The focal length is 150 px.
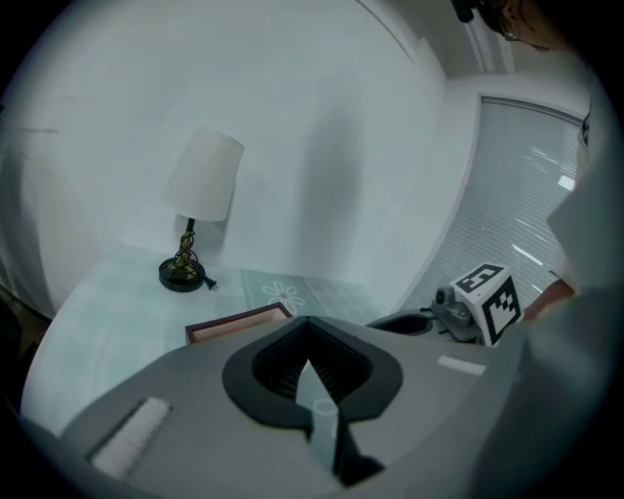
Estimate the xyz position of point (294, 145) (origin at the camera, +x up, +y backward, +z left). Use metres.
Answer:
(0.340, -0.423, 0.055)

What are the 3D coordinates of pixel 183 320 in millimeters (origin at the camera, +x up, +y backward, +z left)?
(-157, -245, 282)

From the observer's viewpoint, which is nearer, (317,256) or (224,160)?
(224,160)

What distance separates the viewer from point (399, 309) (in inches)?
29.08

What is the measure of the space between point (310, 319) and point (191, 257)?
51.0 centimetres

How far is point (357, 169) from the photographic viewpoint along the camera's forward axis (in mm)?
568

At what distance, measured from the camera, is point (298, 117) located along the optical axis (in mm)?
380

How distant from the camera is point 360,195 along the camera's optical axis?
0.640m

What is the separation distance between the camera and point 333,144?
476mm

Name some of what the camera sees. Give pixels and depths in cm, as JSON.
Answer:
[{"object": "box", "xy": [239, 322], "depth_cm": 23.9}]

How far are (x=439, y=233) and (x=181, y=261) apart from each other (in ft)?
3.538

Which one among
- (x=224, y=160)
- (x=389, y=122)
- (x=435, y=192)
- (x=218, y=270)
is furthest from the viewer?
(x=435, y=192)

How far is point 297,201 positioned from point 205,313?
17.77 inches

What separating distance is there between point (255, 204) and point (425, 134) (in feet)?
3.529

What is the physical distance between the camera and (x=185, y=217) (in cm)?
36.3

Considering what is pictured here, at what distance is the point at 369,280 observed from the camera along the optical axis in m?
0.920

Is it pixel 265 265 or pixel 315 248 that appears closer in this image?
pixel 265 265

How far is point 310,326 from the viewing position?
9.7 centimetres
